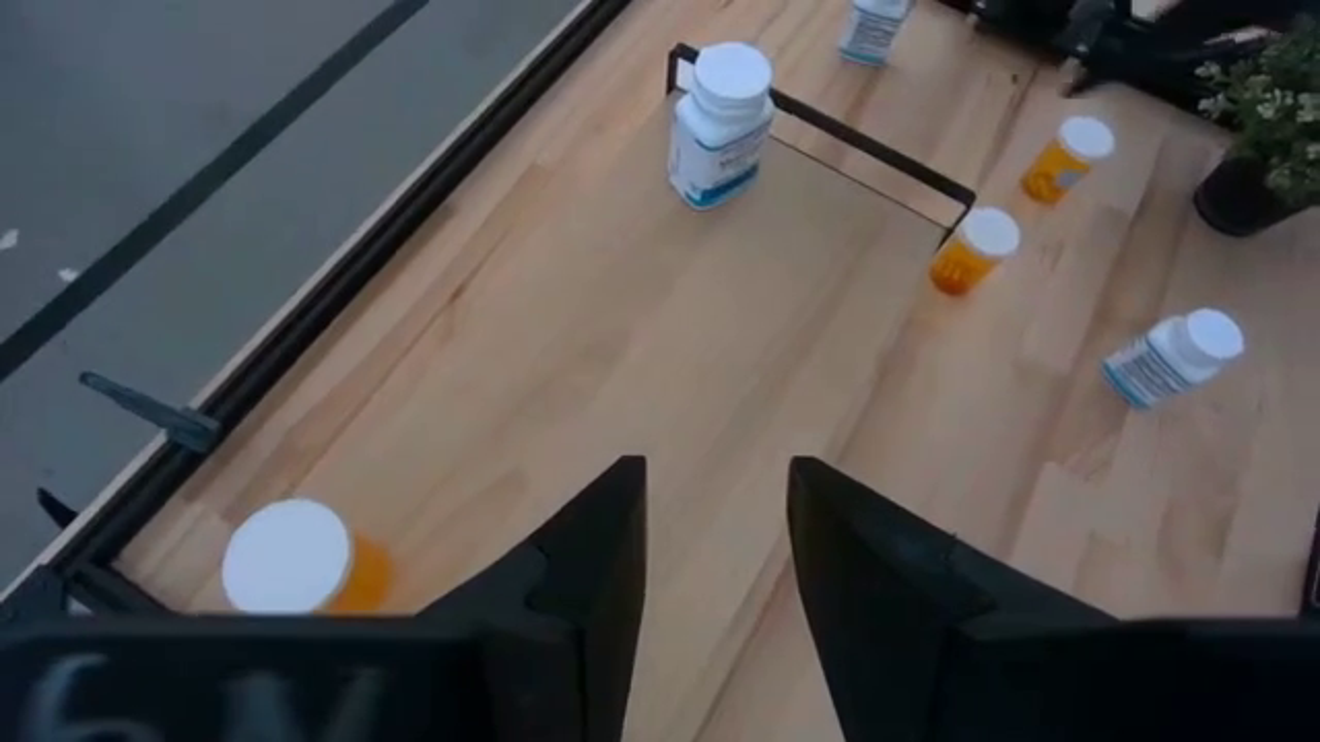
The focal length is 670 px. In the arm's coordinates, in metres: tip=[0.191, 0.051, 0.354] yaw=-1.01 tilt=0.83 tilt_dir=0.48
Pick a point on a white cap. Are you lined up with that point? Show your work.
White cap: pixel (285, 567)
Spot straight below the gripper: (635, 661)
Offset right in the picture ~ -0.138 m
Offset up in the picture ~ 0.016 m
Picture right, in the arm's axes = (cos(yaw), sin(yaw)) = (cos(-1.01), sin(-1.01)) = (0.532, -0.847)
Picture up, in the arm's axes = (-sin(yaw), cos(yaw)) = (0.847, 0.532)
Move = offset right * picture right + offset up * picture up = -0.138 * (0.532, -0.847) + 0.016 * (0.847, 0.532) = (-0.060, 0.125) m
New position = tip + move = (0.191, 0.051) + (-0.060, 0.125) = (0.131, 0.176) m
Distance to move = sqrt((-0.060)**2 + 0.125**2) = 0.139 m
Lined up (within 0.02 m)? 0.139 >= 0.02, so no
